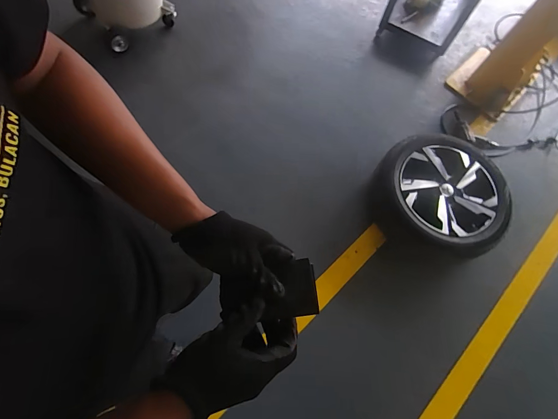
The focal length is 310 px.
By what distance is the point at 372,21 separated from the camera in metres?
2.102

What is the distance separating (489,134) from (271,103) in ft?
4.404

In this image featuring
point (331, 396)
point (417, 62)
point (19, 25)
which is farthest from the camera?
point (417, 62)

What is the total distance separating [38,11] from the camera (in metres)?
0.269

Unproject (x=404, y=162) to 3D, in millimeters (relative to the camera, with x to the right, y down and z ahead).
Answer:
(595, -224, 1464)

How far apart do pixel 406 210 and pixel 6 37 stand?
4.624ft

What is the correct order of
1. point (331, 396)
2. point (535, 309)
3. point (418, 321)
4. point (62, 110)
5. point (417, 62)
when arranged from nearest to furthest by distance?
point (62, 110), point (331, 396), point (418, 321), point (535, 309), point (417, 62)

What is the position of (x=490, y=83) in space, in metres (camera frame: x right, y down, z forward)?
(1.259, -0.750, 1.847)

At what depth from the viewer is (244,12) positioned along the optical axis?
6.679 feet

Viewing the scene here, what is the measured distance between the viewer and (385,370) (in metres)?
1.176

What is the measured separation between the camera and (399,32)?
201.7 cm

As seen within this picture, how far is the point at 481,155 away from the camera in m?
1.524

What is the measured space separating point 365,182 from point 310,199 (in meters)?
0.300

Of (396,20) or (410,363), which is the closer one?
(410,363)

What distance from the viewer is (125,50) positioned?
5.950ft

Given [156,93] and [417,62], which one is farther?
[417,62]

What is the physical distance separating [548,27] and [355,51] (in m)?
1.009

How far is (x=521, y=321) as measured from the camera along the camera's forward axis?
57.01 inches

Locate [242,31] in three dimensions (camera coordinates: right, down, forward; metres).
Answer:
(-0.233, -1.148, 2.004)

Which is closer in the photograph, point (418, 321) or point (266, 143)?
point (418, 321)

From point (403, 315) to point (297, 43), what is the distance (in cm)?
174.6

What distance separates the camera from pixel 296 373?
3.908 feet

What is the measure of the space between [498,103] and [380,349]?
62.16 inches
